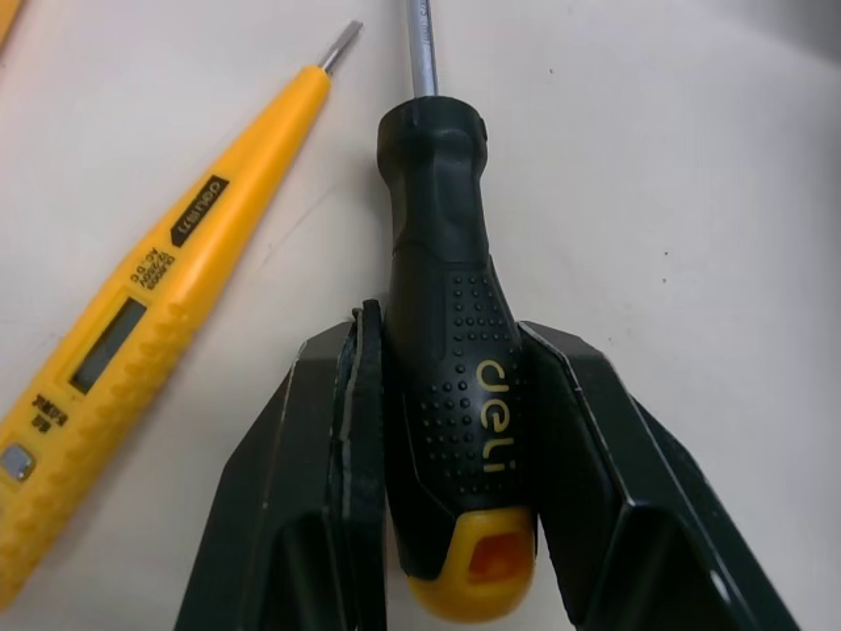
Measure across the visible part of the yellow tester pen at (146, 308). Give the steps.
Physical size ≈ 1.9 cm
Opposite edges: (106, 281), (191, 340)
Size in the image = √((191 − 106)² + (340 − 281)²) = 103 px
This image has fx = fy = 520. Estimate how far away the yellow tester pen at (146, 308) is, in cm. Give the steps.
Distance = focal length × physical size ÷ size in the image = 520 × 1.9 ÷ 103 = 9.6 cm
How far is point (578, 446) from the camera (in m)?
0.063
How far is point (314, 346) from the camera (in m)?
0.079
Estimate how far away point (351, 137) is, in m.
0.114
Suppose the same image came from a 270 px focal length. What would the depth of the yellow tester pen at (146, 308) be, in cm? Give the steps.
Distance = focal length × physical size ÷ size in the image = 270 × 1.9 ÷ 103 = 5.0 cm
